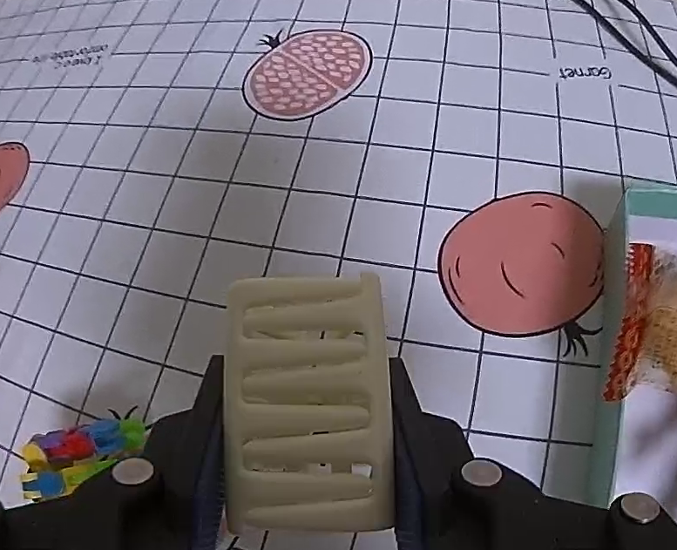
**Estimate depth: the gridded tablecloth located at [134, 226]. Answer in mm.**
The gridded tablecloth located at [134, 226] sits about 236 mm away.

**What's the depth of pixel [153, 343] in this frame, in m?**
It's 0.208 m away.

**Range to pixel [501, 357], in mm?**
189 mm, roughly.

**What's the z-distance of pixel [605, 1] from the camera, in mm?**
266 mm.

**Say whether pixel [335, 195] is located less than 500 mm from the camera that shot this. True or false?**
true

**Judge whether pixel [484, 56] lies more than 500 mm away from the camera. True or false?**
false

